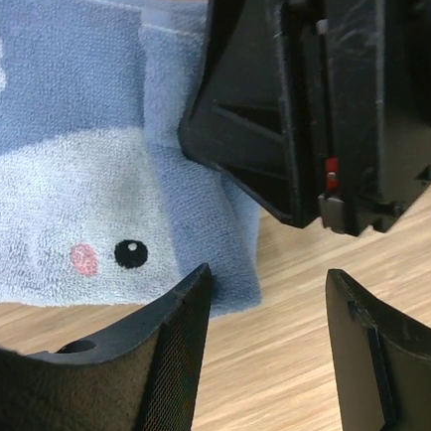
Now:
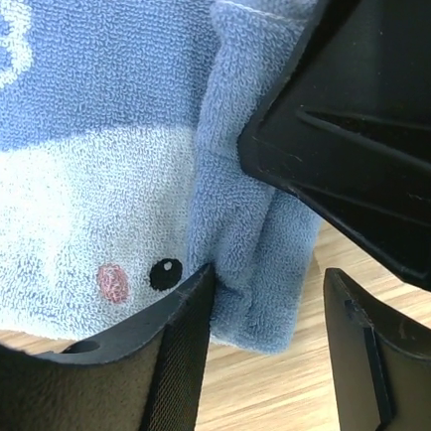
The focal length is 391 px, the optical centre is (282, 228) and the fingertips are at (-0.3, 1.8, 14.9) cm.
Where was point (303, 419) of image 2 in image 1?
[264, 369]
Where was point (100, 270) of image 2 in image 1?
[73, 249]
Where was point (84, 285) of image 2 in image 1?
[60, 262]
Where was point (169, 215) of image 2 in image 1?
[128, 200]
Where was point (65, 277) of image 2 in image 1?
[43, 256]
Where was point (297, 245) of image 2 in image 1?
[247, 215]
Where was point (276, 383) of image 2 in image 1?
[239, 338]
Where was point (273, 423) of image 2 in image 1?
[239, 374]
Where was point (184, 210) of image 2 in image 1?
[143, 196]
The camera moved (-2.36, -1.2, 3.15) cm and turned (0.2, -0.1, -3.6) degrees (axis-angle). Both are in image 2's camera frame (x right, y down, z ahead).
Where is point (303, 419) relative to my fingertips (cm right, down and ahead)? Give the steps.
Match in image 1: (264, 369)
Lens distortion: small
With the camera's turn undone = (264, 369) rotated by (-0.2, 0.1, 3.6) degrees = (256, 369)
Disparity in y = 369 - 419 = -50 px
Pixels from centre = 369 - 228 = 141 px
Depth = (focal length · move down - pixels from centre · move ahead) / disparity = (391 · (-1.2) - 141 · 3.15) / (-50) = (-469.2 - 444.15) / (-50) = -913.35 / (-50) = 18.3 cm
Right of the camera = (x - centre x) · depth / focal length = (303 - 282) · 18.3 / 391 = 1.0 cm
Down from the camera = (y - centre y) · depth / focal length = (419 - 228) · 18.3 / 391 = 8.9 cm
From the fingertips = (right, down, depth) - fingertips = (1.0, 8.9, 18.3) - (-0.3, 1.8, 14.9) = (1.3, 7.1, 3.4) cm
Is that point where the fingertips would close? no
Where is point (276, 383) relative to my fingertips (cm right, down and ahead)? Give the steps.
Match in image 1: (239, 338)
Lens distortion: small
With the camera's turn undone = (239, 338) rotated by (-0.2, 0.1, 3.6) degrees = (233, 337)
Disparity in y = 337 - 383 = -46 px
Pixels from centre = 337 - 228 = 109 px
Depth = (focal length · move down - pixels from centre · move ahead) / disparity = (391 · (-1.2) - 109 · 3.15) / (-46) = (-469.2 - 343.35) / (-46) = -812.55 / (-46) = 17.7 cm
Right of the camera = (x - centre x) · depth / focal length = (276 - 282) · 17.7 / 391 = -0.3 cm
Down from the camera = (y - centre y) · depth / focal length = (383 - 228) · 17.7 / 391 = 7.0 cm
From the fingertips = (right, down, depth) - fingertips = (-0.3, 7.0, 17.7) - (-0.3, 1.8, 14.9) = (0.0, 5.2, 2.8) cm
Is that point where the fingertips would close? no
